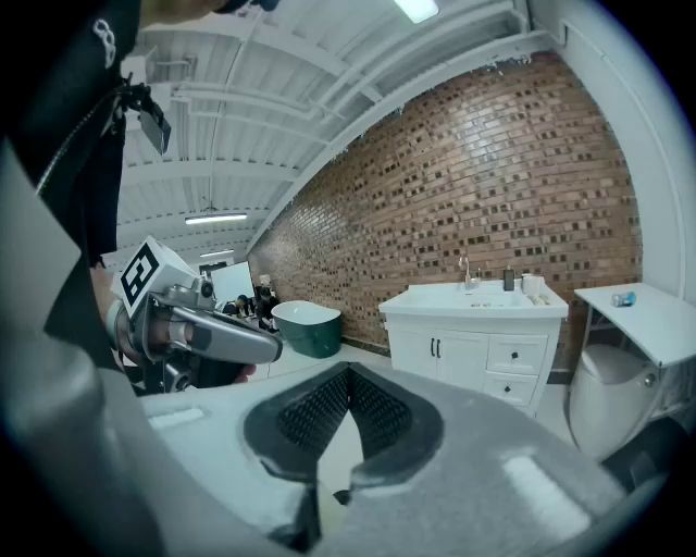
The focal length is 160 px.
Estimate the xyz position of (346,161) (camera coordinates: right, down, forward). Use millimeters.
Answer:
(-20, -1415, 1689)

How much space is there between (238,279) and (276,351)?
443.7 centimetres

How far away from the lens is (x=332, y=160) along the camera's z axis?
1.847 meters

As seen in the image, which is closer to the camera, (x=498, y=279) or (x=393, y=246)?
(x=498, y=279)

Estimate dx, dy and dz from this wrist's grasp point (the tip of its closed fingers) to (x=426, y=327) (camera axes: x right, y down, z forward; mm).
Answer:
(480, 225, 810)

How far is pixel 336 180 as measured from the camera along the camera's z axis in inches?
73.49

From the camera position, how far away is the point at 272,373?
1801mm

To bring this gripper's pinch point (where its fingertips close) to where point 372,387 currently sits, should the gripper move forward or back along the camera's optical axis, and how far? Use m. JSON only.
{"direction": "back", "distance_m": 0.026}

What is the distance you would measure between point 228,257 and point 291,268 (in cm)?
431.5

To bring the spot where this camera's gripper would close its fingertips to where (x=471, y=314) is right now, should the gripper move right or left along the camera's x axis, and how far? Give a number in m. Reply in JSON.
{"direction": "right", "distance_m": 0.606}

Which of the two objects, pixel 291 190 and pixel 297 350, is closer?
pixel 297 350

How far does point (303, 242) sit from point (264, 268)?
263.3 centimetres

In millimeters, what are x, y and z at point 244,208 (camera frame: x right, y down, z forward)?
(-2557, -1810, 3476)

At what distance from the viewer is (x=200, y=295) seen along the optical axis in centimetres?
16.0

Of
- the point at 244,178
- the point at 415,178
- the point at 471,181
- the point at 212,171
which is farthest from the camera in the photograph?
the point at 244,178

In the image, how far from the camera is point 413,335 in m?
0.990

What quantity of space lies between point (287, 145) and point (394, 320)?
267.0 cm

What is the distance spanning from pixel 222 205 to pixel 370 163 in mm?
3428

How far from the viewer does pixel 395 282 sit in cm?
156.9

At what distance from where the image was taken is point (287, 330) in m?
2.228

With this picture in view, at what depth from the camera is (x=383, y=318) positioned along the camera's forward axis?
69.44 inches

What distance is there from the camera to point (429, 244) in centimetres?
125.4

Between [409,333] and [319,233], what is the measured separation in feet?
6.097

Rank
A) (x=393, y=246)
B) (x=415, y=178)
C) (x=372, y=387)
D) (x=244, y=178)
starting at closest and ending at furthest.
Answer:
1. (x=372, y=387)
2. (x=415, y=178)
3. (x=393, y=246)
4. (x=244, y=178)

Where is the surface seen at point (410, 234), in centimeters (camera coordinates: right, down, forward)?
(54.3, -41.2, 135.4)

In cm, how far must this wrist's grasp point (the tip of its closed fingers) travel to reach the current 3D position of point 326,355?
216.8

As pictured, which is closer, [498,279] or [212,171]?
[498,279]
